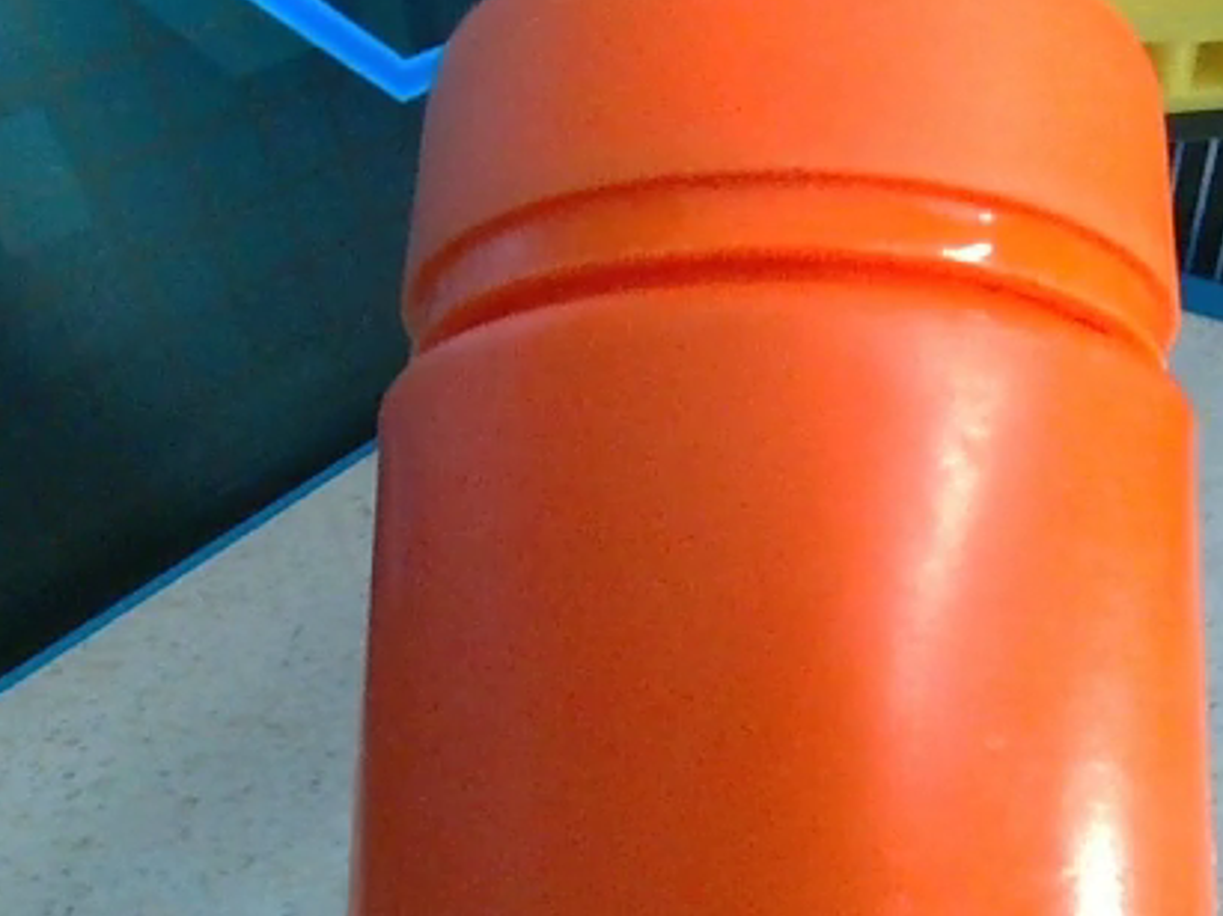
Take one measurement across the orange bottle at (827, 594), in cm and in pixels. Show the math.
True span ≈ 4.5 cm
Opposite edges: (373, 594), (1197, 594)
Apparent span = 1197 - 373 = 824 px
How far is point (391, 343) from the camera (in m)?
0.593
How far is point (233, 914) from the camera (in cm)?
37.6
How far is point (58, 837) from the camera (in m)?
0.404
